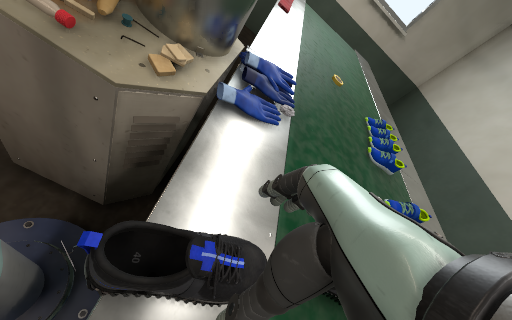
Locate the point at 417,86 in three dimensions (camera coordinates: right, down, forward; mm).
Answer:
(2385, -1085, 2991)

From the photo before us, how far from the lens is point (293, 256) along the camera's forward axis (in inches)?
3.65

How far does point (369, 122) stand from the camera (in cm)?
115.5

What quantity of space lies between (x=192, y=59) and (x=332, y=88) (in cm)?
87.0

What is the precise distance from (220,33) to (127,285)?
0.604 metres

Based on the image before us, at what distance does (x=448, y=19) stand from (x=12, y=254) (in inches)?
152.21

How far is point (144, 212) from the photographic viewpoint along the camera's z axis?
99.8 centimetres

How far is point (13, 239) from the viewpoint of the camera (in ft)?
2.277

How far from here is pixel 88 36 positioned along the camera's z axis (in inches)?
16.24

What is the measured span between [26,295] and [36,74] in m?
0.525

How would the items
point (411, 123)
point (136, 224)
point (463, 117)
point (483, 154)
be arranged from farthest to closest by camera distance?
point (411, 123)
point (463, 117)
point (483, 154)
point (136, 224)

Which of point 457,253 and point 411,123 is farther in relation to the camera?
point 411,123

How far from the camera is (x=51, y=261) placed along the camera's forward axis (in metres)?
0.654

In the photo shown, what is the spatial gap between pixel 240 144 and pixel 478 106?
2994mm

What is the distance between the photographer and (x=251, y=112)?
55.8cm

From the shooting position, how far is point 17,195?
0.783 metres

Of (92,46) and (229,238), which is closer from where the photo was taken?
(229,238)

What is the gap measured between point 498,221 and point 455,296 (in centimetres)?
250.7

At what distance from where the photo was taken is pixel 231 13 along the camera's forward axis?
0.531 m

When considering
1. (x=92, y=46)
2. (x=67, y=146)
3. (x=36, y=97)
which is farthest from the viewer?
(x=67, y=146)

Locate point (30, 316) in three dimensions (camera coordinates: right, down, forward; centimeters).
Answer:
(-64.6, 44.8, 58.0)

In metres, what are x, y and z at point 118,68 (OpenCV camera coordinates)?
(-0.282, -0.187, 0.415)

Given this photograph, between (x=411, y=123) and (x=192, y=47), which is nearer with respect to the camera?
(x=192, y=47)
